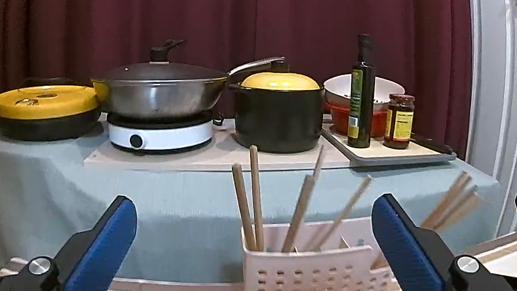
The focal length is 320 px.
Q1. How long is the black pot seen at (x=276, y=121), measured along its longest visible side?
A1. Roughly 20.4 cm.

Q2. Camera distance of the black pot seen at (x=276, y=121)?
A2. Roughly 69.9 cm.

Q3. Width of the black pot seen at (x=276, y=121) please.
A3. Roughly 14.1 cm.

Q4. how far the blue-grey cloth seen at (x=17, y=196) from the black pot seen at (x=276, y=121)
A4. Roughly 58.9 cm.

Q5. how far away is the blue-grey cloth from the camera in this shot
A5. Roughly 50.7 cm.

